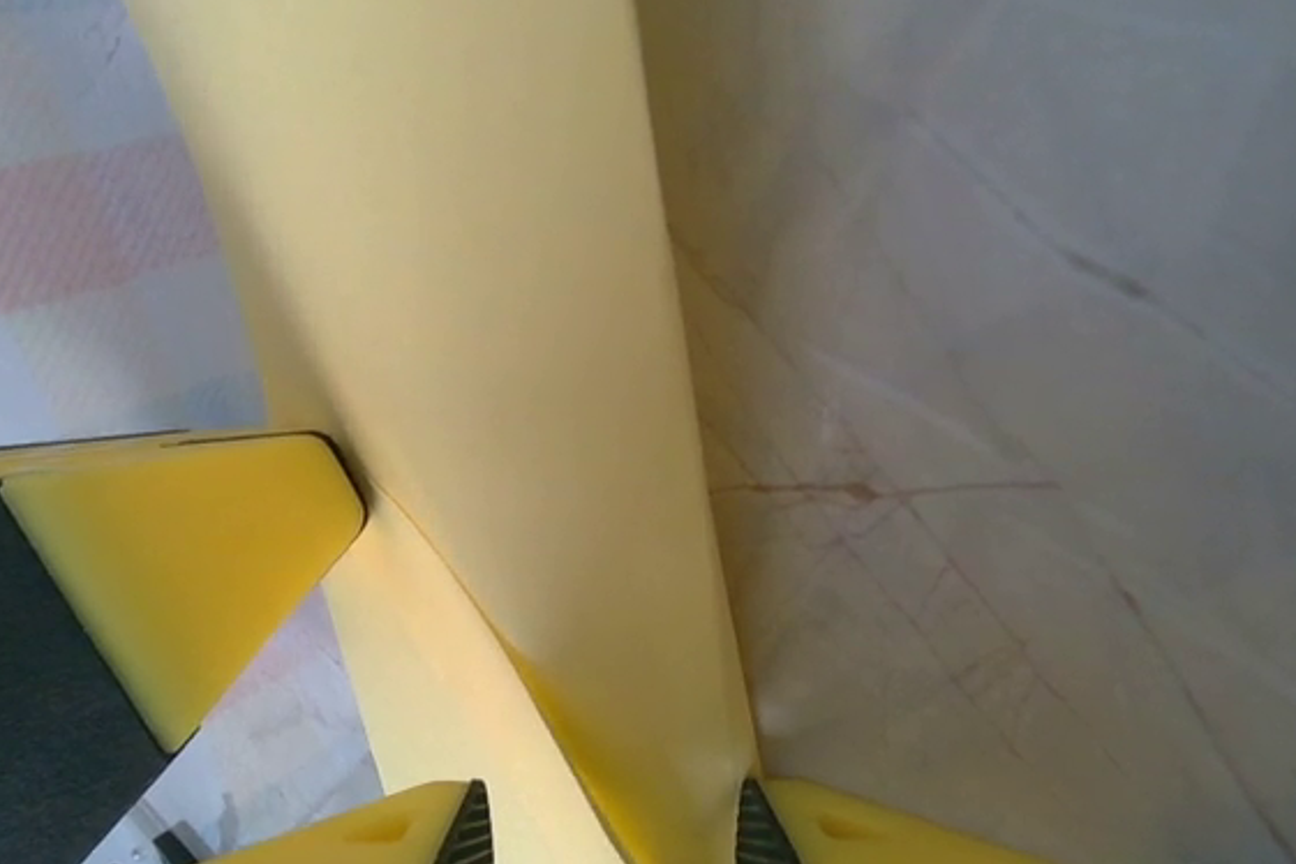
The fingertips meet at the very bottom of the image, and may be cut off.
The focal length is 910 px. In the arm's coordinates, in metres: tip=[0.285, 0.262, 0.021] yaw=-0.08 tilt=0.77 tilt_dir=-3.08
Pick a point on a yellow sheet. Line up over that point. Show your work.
Yellow sheet: at (412, 100)
Spot straight below the gripper: (670, 775)
Gap right in the picture ~ -0.032 m
Gap up in the picture ~ 0.065 m
Picture right, in the arm's axes = (cos(yaw), sin(yaw)) = (cos(-0.08), sin(-0.08)) = (0.997, -0.080)
Picture up, in the arm's axes = (-sin(yaw), cos(yaw)) = (0.080, 0.997)
Move = gap right * picture right + gap up * picture up = -0.032 * (0.997, -0.080) + 0.065 * (0.080, 0.997) = (-0.027, 0.067) m
Target = tip + move = (0.285, 0.262) + (-0.027, 0.067) = (0.258, 0.329) m
Length of the move = sqrt((-0.027)**2 + 0.067**2) = 0.072 m
Lined up before the move (within 0.02 m)? 0.072 >= 0.02, so no
